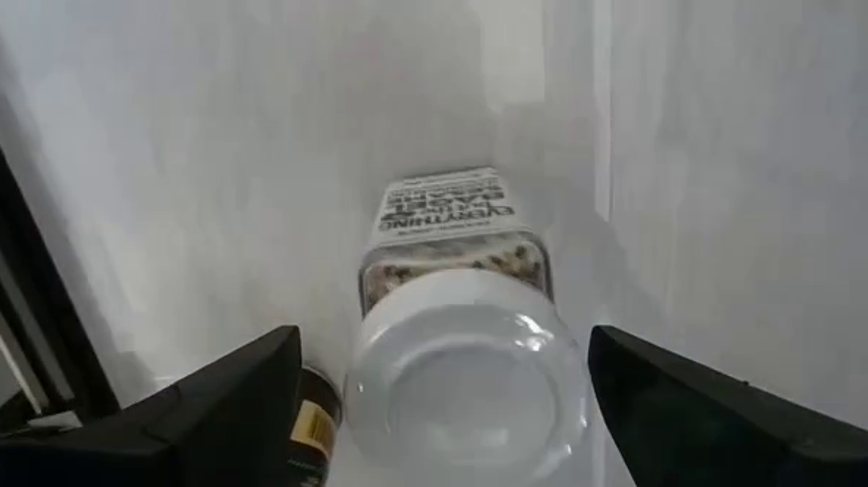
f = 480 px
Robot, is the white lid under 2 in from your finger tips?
yes
